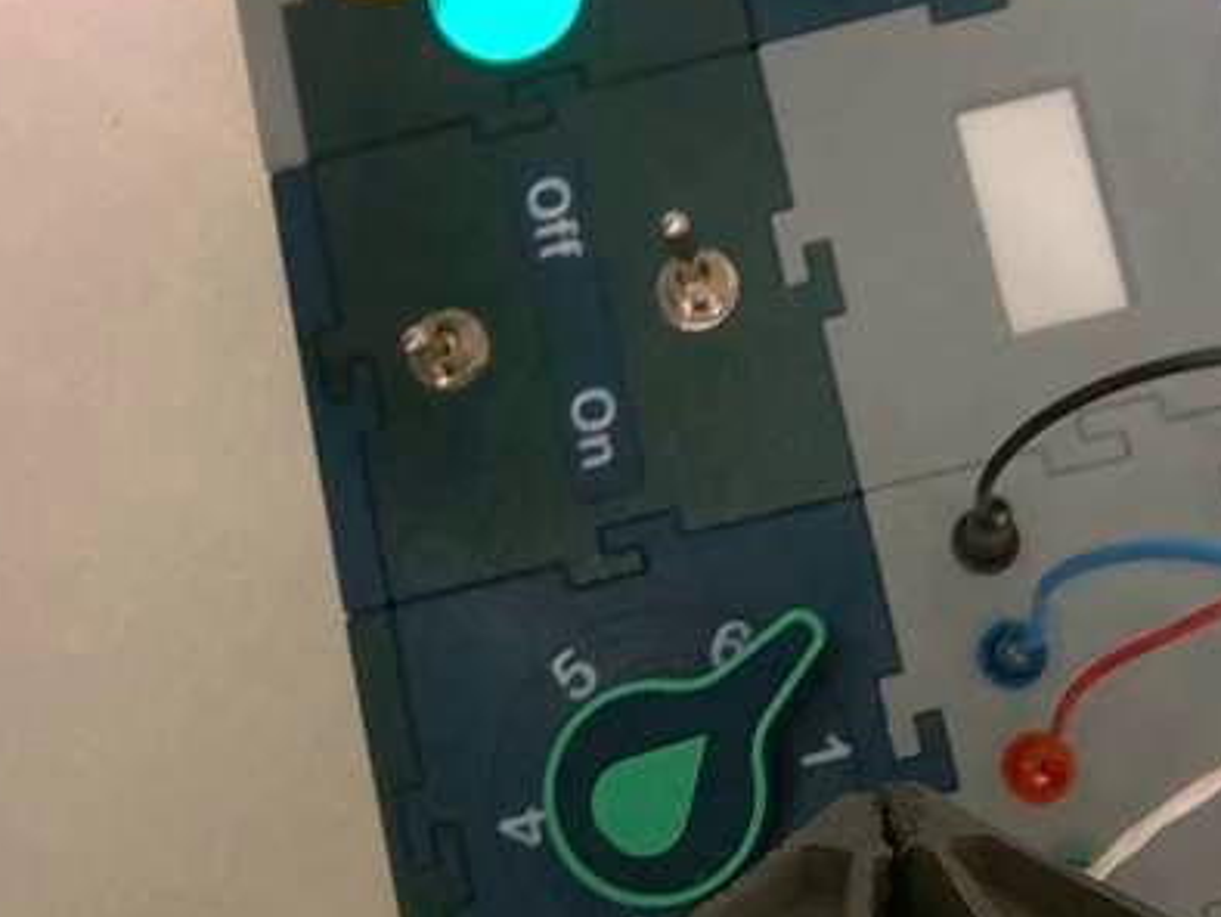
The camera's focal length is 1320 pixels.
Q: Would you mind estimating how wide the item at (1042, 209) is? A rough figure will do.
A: Close to 25 mm.
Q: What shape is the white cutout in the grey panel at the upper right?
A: It is a rectangle.
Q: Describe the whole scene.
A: A panel made of interlocking dark blue, dark green and grey pieces lies beside a plain beige surface. It has two metal toggle switches next to Off and On labels, a green-outlined dial with numbers around it, and part of a bright cyan circle at the top. Black, blue and red wires are plugged in on the right, and dark gripper fingers show at the bottom edge.
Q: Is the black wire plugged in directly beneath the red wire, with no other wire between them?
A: No, the black wire's plug is above the red one, with a blue one between them.
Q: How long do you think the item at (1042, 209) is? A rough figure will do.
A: Roughly 48 mm.
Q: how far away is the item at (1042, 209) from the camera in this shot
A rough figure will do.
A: 270 mm or so.
